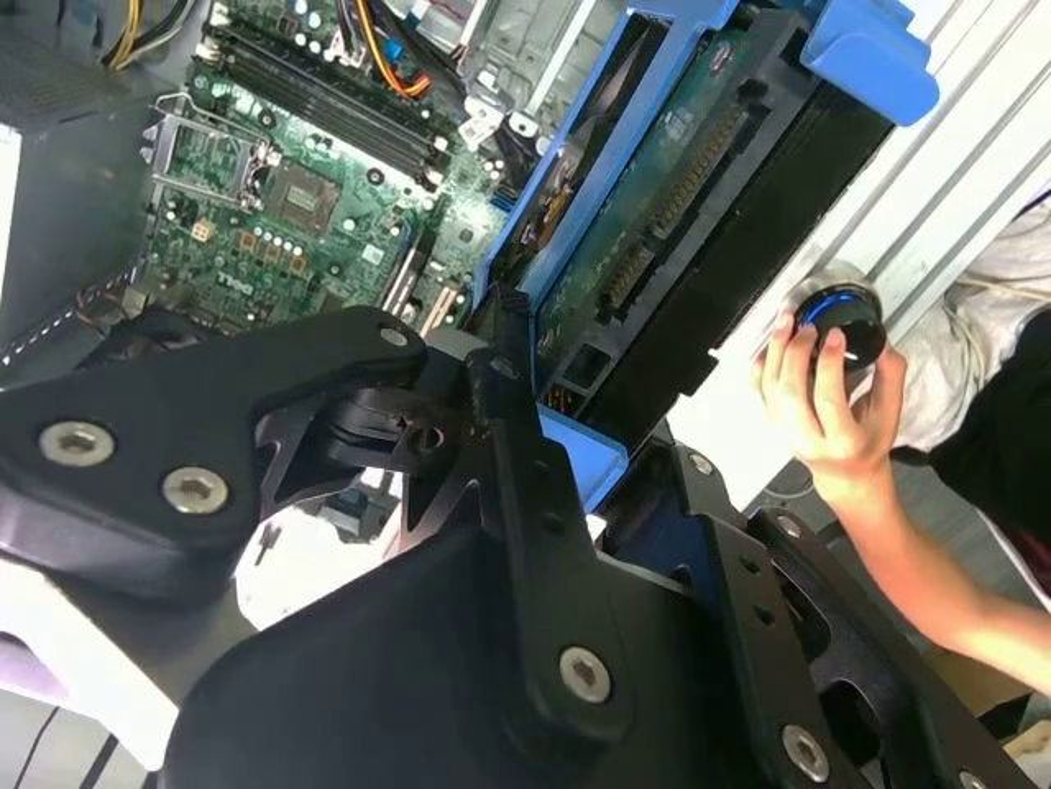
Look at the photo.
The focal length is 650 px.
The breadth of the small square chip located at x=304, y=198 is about 4.1 cm.
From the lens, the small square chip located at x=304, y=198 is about 43.9 cm away.
